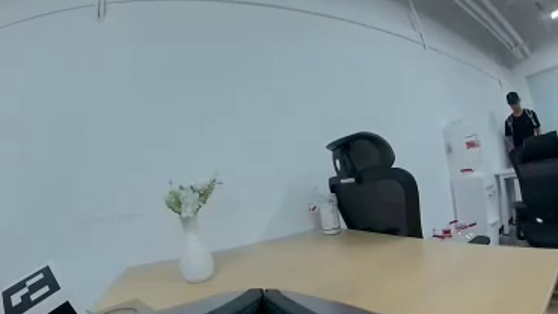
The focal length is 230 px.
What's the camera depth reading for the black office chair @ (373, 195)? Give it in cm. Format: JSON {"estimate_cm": 82.4}
